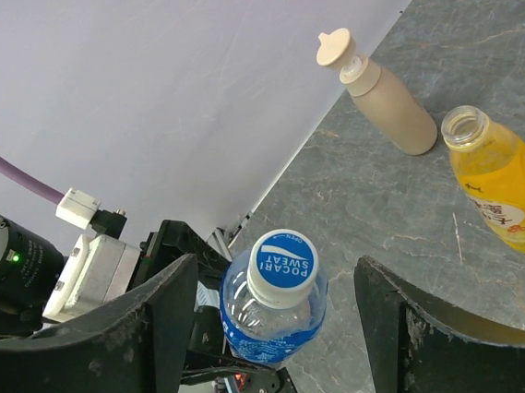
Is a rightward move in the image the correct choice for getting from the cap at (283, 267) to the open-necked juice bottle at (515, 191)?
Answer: yes
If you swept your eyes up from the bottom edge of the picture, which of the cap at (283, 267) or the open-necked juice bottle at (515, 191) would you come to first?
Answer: the cap
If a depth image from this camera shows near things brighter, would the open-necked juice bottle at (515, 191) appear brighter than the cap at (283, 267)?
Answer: no
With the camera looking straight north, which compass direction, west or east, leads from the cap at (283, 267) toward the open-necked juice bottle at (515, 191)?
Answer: east
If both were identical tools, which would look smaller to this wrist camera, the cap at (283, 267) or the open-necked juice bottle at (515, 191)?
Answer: the open-necked juice bottle
